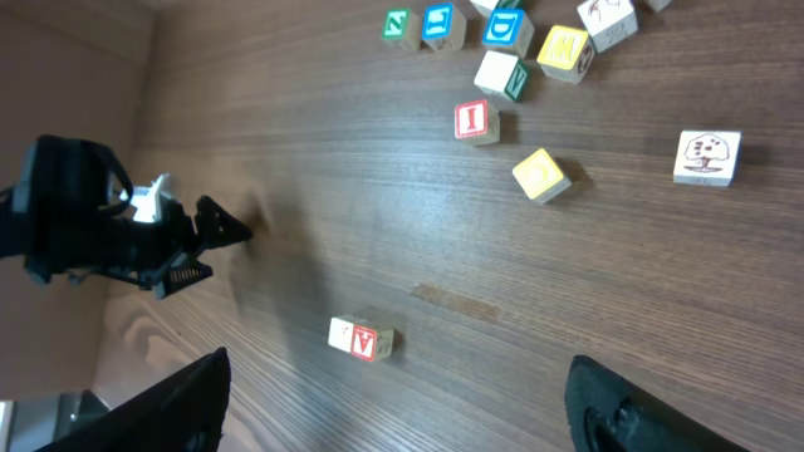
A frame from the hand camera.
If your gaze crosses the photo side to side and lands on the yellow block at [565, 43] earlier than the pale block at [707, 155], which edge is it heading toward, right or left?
right
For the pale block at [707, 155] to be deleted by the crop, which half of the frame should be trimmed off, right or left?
right
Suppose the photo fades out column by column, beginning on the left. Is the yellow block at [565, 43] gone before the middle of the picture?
no
